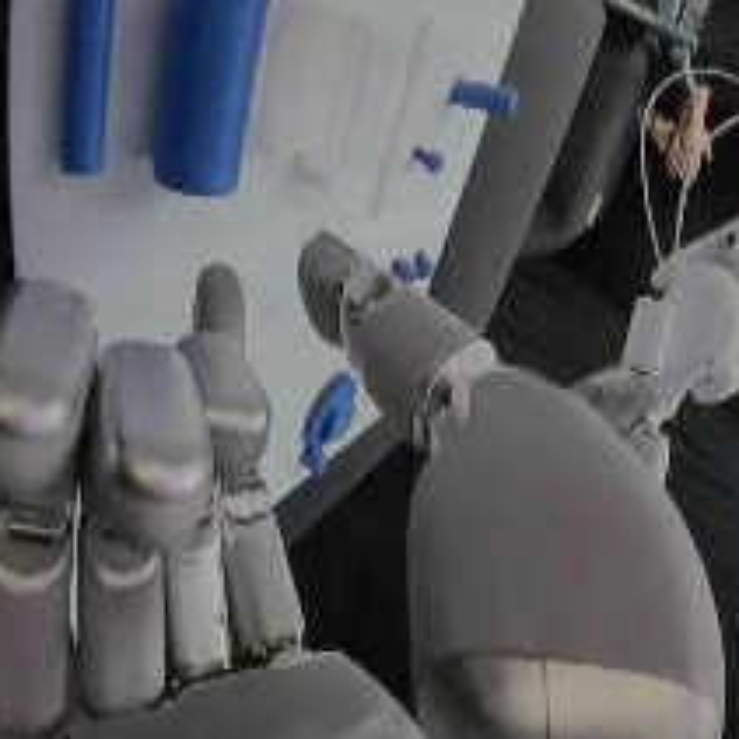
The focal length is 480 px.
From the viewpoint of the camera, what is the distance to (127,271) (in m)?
0.180

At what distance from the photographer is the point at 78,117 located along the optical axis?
0.114 metres

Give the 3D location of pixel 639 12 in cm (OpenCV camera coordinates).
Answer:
(71.3, -73.2, 99.4)

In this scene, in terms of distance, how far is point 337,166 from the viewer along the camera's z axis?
0.874 feet

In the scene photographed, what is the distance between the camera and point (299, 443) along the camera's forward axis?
403mm

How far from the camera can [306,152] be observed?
0.238m

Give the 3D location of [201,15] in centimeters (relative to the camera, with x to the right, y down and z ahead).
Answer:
(-5.3, -9.4, 13.3)

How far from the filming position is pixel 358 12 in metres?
0.219

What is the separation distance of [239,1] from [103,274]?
101mm

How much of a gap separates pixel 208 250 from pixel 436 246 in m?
0.283

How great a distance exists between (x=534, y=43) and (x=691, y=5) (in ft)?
3.519

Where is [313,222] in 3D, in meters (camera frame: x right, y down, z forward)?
(-0.032, -0.069, 0.269)

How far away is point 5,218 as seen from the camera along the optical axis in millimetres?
127

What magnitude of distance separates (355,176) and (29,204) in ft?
0.637

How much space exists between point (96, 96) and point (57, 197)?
4.3 cm

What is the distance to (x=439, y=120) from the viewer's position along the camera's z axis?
335 millimetres

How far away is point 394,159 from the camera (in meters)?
0.305
